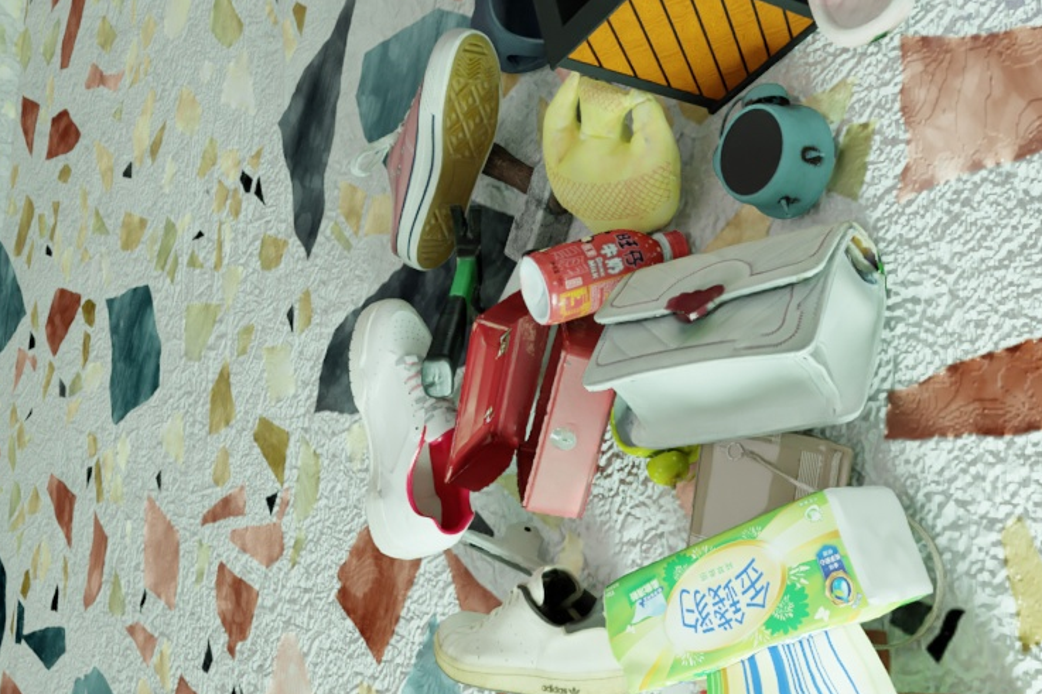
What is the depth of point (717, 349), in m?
0.880
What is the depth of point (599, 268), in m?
1.020
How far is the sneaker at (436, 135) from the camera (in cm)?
124.8
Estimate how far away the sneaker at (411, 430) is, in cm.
115.5
